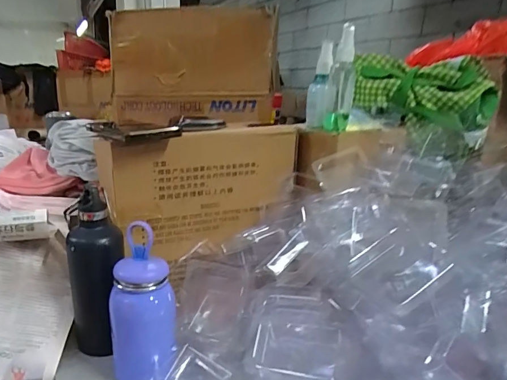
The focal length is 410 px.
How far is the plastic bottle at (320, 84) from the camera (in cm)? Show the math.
Opposite edges: (326, 39), (311, 128)
Physical span ~ 13.1 cm
Apparent span = sqrt((326 - 311)**2 + (128 - 39)**2) = 90 px
Depth = focal length * physical span / apparent span = 410 * 13.1 / 90 = 59.7 cm
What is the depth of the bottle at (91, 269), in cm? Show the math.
Opposite edges: (94, 184), (94, 356)
Physical span ~ 22.2 cm
Apparent span = 356 - 184 = 172 px
Depth = focal length * physical span / apparent span = 410 * 22.2 / 172 = 52.9 cm
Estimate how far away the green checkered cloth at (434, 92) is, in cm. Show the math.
Opposite edges: (353, 91), (499, 95)
Physical span ~ 21.6 cm
Apparent span = sqrt((499 - 353)**2 + (95 - 91)**2) = 146 px
Depth = focal length * physical span / apparent span = 410 * 21.6 / 146 = 60.7 cm
